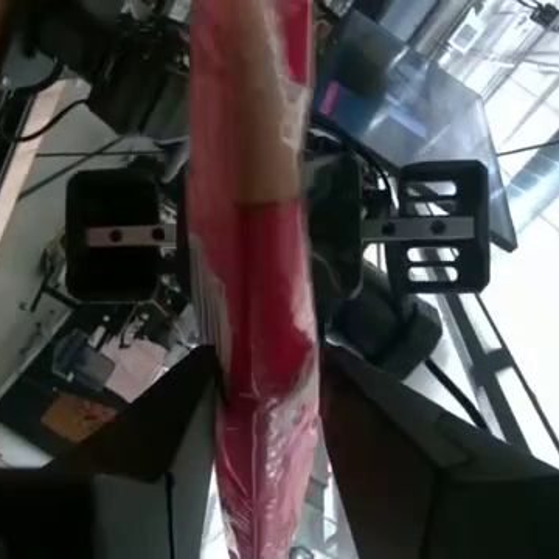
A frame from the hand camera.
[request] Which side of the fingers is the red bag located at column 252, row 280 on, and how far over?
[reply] 0.5 cm left.
